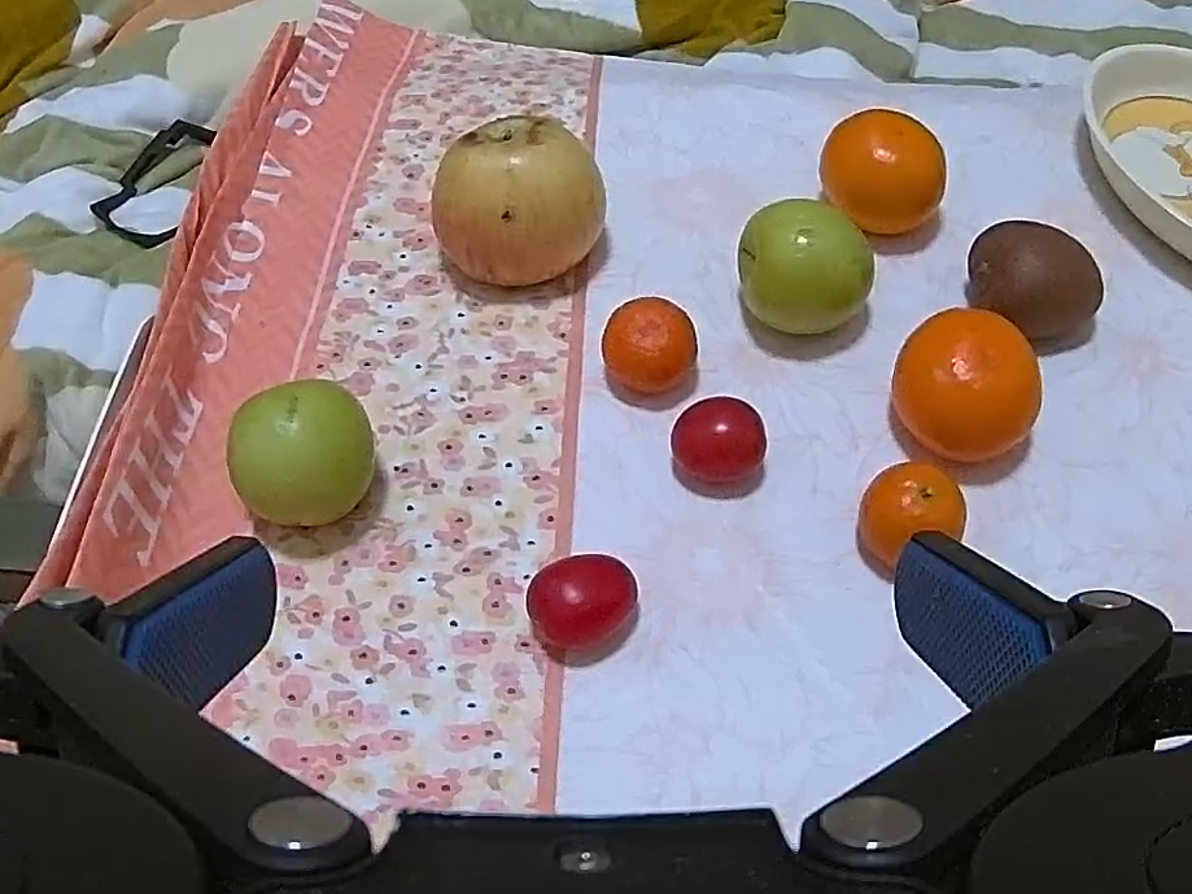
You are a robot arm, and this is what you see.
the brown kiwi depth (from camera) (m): 0.37
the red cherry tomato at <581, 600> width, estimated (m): 0.03
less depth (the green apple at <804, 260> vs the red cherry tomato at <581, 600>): red cherry tomato
